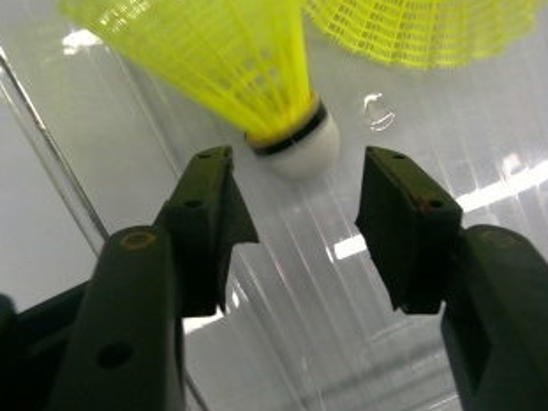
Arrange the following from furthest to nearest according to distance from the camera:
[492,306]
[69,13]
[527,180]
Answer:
1. [527,180]
2. [69,13]
3. [492,306]

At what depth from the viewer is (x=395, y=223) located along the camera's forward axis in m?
0.09

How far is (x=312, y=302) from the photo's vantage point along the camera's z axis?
0.15 metres

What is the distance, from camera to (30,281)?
0.485 ft

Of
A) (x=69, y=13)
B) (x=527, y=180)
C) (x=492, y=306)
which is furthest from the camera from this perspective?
(x=527, y=180)

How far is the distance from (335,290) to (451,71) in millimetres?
94

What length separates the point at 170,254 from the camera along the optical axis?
72 mm

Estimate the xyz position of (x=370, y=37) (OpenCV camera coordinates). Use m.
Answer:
(0.034, -0.059, 0.134)

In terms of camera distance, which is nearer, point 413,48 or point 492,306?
point 492,306

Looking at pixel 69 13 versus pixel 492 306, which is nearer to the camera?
pixel 492 306

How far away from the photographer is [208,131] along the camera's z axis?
0.459 ft

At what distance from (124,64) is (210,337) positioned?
0.11 metres

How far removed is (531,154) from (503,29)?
4.9 cm

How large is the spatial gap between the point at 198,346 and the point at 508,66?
6.35 inches

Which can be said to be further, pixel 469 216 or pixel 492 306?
pixel 469 216

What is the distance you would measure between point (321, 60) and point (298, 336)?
10.7cm

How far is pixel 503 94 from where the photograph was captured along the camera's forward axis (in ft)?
0.47

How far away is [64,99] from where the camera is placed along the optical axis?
136 millimetres

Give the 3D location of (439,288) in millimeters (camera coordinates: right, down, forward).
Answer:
(35, 18, 81)

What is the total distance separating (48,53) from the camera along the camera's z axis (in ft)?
0.44

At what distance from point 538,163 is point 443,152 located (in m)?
0.04

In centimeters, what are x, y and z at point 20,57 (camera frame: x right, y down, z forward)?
(-8.8, -5.2, 13.3)

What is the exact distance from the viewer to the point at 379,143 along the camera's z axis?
143 mm
